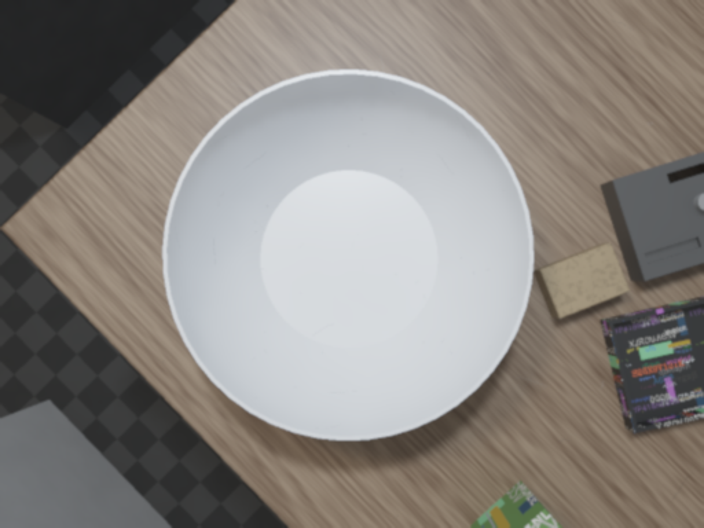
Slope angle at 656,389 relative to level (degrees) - 0°
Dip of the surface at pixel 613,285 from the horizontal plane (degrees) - 0°
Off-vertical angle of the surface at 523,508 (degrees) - 0°
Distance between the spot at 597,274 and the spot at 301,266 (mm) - 205 mm
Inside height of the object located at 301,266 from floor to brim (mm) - 86 mm
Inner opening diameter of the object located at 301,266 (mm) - 214 mm
